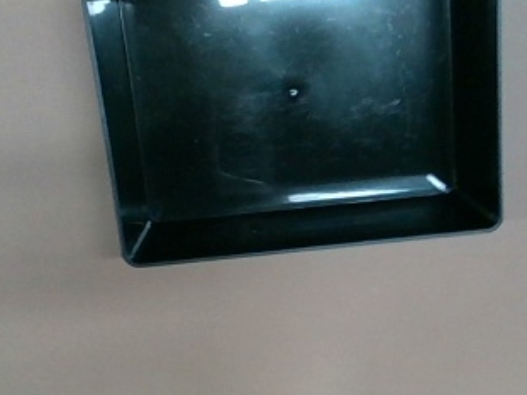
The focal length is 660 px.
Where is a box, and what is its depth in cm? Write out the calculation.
Position in the image: (300, 241)
Opposite edges: (104, 119), (498, 77)
Size in the image = √((498 − 104)² + (119 − 77)²) = 396 px
True size ≈ 33.3 cm
Depth = focal length × true size / size in the image = 660 × 33.3 / 396 = 55.5 cm
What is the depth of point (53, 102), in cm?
61.6
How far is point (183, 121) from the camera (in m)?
0.621
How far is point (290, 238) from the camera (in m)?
0.574
